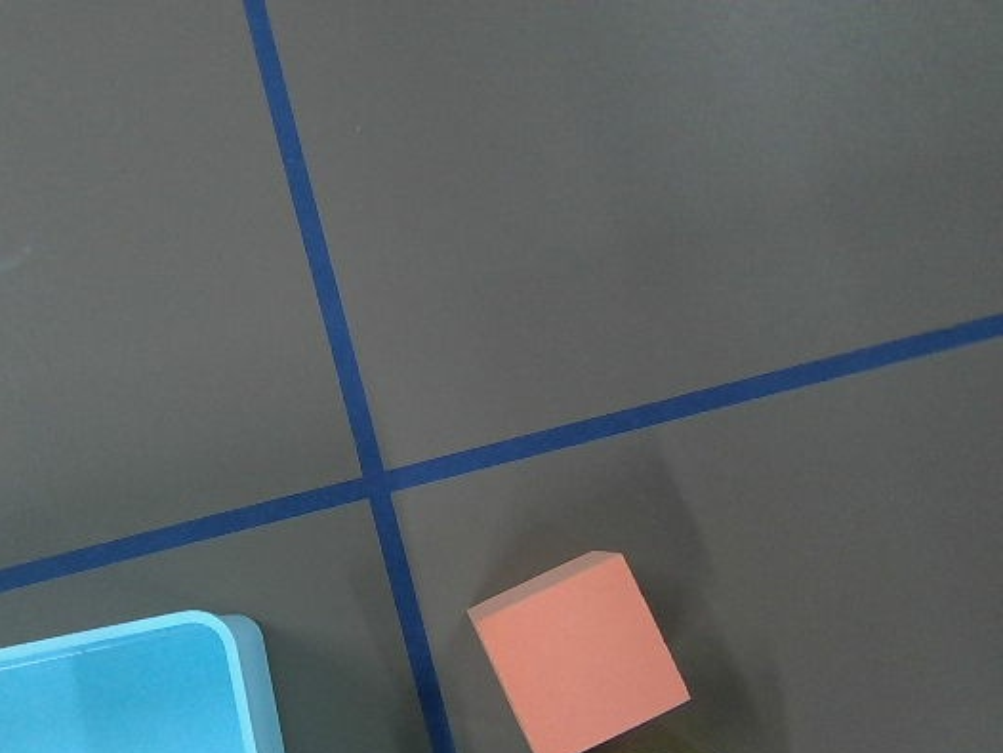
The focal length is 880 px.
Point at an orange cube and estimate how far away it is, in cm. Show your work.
Location: (573, 643)
Edge pixels: (505, 689), (653, 620)
Size in the image = √((653 − 505)² + (689 − 620)²) = 163 px
Actual size ≈ 6.2 cm
Distance = focal length × actual size / size in the image = 880 × 6.2 / 163 = 33.5 cm
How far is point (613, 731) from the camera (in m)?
0.334
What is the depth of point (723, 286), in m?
0.407
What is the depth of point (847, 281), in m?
0.406
